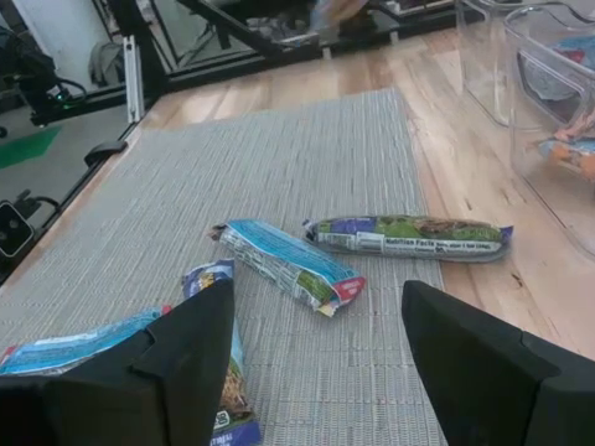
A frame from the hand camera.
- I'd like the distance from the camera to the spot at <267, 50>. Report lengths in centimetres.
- 70.8 cm
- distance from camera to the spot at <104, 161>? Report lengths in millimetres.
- 539 mm
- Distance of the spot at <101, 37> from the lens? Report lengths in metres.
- 3.496 m
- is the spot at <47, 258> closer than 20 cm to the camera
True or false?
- False
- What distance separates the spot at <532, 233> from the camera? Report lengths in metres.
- 0.273 m
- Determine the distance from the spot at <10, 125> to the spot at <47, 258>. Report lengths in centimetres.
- 395.3 cm
